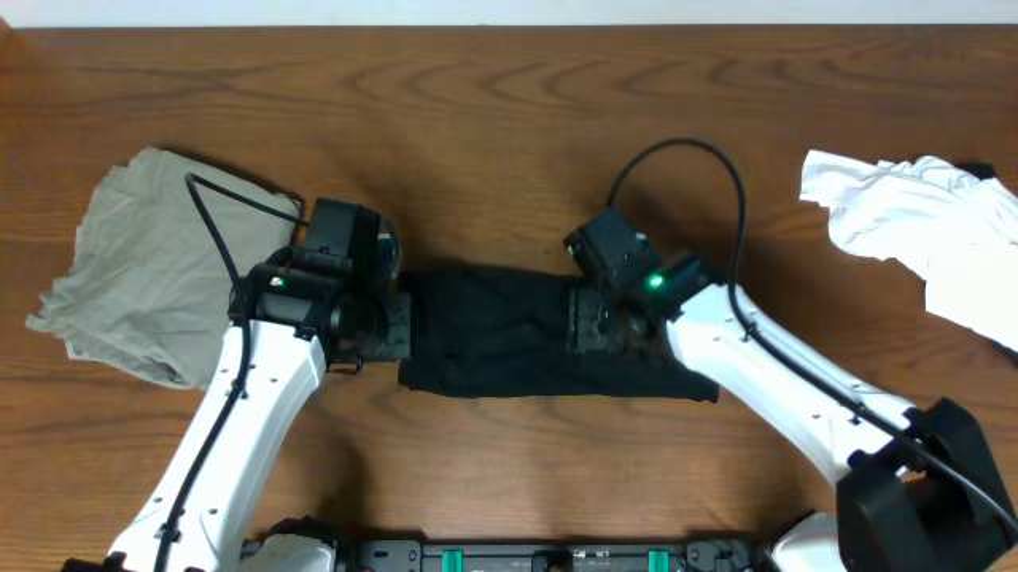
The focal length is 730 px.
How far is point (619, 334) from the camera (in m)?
0.709
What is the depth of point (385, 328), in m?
0.701
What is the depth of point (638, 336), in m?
0.597
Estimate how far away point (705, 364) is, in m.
0.558
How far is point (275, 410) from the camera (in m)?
0.487
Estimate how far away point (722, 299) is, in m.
0.560
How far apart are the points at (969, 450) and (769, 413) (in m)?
0.124
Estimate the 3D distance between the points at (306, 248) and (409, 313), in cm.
14.0
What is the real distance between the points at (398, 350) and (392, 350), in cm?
0.6
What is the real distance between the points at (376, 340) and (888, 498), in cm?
44.3
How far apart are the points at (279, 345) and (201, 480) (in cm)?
10.3
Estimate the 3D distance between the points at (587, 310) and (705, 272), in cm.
19.7
